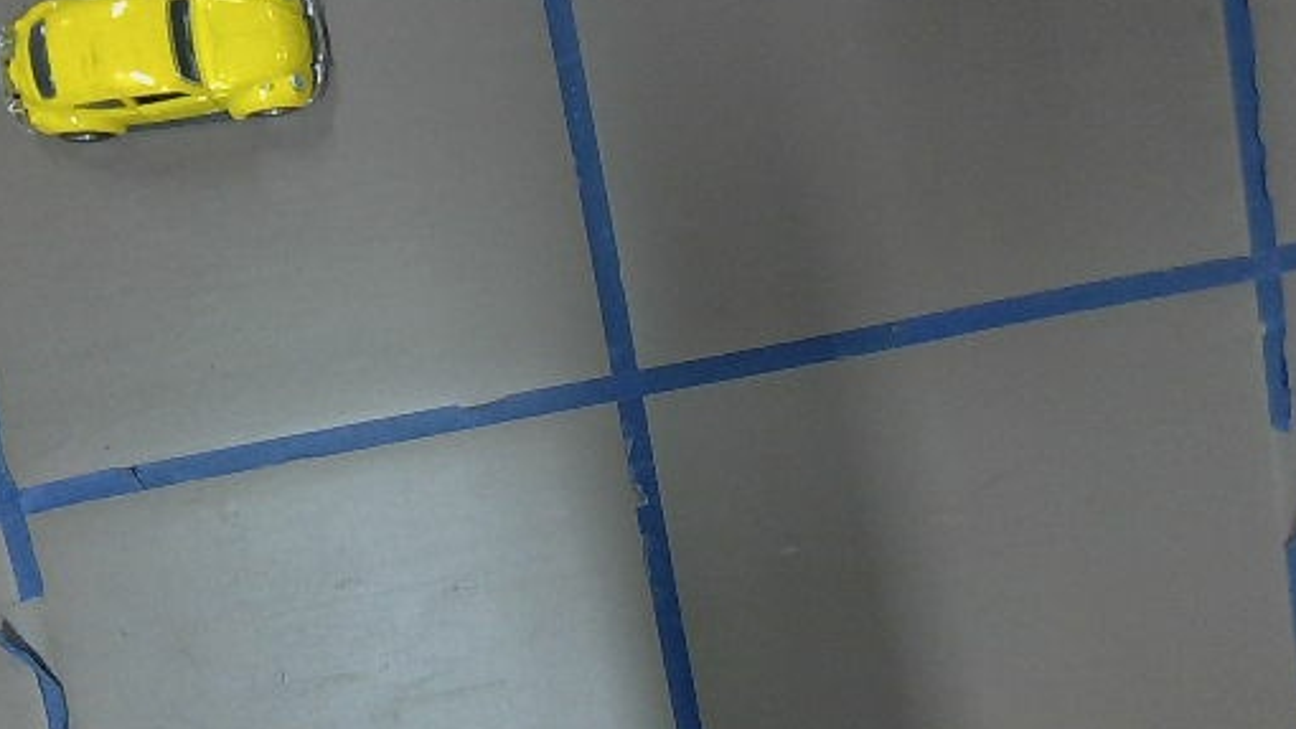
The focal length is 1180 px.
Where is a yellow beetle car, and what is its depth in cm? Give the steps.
Pixel: (102, 67)
Edges: (0, 79), (323, 35)
Apparent size = √((323 − 0)² + (79 − 35)²) = 326 px
Actual size ≈ 11.5 cm
Depth = focal length × actual size ÷ apparent size = 1180 × 11.5 ÷ 326 = 41.6 cm
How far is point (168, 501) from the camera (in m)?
0.452
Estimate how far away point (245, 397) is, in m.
0.447
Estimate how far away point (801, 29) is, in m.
0.428
